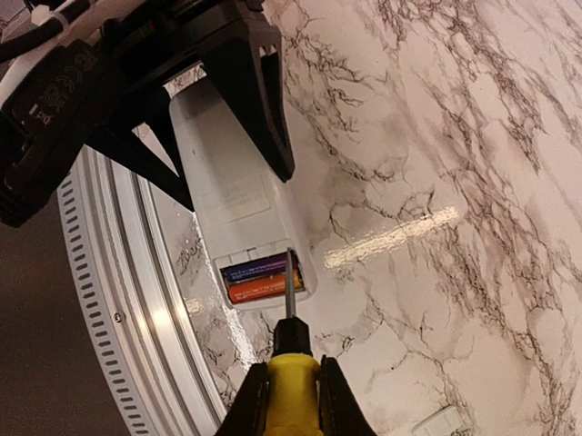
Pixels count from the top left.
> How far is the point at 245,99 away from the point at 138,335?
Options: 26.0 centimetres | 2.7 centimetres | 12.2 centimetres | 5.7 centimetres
26.0 centimetres
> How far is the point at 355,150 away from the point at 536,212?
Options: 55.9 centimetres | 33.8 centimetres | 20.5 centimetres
20.5 centimetres
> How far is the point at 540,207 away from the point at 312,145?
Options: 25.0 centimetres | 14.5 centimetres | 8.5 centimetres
25.0 centimetres
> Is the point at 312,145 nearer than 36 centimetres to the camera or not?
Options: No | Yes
Yes
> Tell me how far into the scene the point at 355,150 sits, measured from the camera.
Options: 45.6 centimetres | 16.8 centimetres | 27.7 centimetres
27.7 centimetres
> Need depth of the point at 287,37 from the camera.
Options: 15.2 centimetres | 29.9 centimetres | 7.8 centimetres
29.9 centimetres
